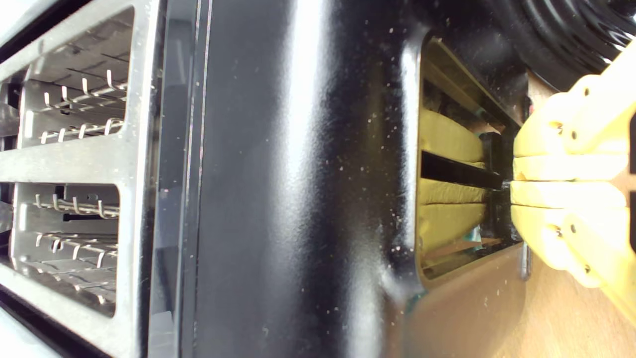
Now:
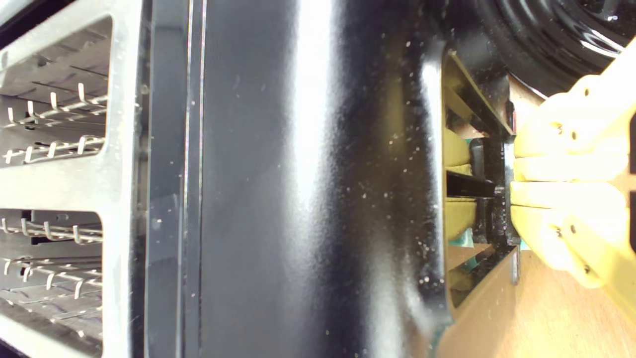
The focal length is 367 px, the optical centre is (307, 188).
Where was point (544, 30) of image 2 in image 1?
[566, 26]
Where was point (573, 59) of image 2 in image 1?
[594, 56]
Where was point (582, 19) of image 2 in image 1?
[607, 16]
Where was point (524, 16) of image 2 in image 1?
[546, 11]
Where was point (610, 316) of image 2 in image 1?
[623, 319]
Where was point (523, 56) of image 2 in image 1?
[544, 52]
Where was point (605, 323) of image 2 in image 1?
[618, 326]
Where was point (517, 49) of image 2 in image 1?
[538, 45]
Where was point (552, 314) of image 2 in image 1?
[564, 314]
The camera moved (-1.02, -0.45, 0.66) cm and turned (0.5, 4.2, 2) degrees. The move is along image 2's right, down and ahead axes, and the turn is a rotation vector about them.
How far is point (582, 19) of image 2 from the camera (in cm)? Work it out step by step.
In image 1: (607, 16)
Lens distortion: too large to triangulate
Depth ≈ 23.1 cm
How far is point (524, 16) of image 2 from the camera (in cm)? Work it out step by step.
In image 1: (546, 11)
Lens distortion: small
With the camera's turn undone = (546, 11) rotated by (-0.5, -4.2, -2) degrees = (503, 15)
Parallax in x = 503 - 524 = -21 px
Pixels from centre = 503 - 307 = 196 px
Depth = (focal length * move right - pixels from centre * move ahead) / parallax = (367 * (-1.02) - 196 * 0.66) / (-21) = (-374.34 - 129.36) / (-21) = -503.7 / (-21) = 24.0 cm
